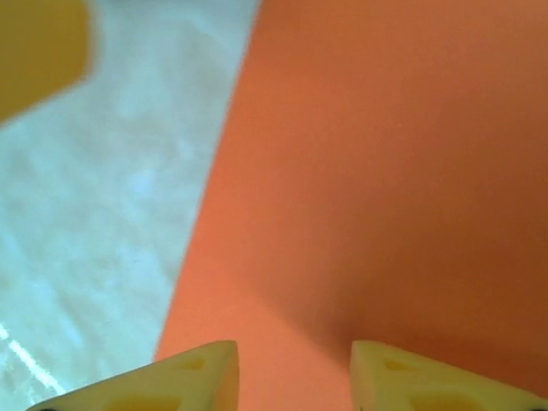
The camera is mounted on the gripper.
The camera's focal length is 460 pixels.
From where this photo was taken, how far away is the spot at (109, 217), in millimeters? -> 157 mm.
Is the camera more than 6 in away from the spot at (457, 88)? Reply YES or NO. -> NO.
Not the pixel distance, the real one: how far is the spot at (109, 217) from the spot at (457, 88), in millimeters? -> 117 mm.
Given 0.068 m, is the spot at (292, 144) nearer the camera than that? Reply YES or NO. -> NO.
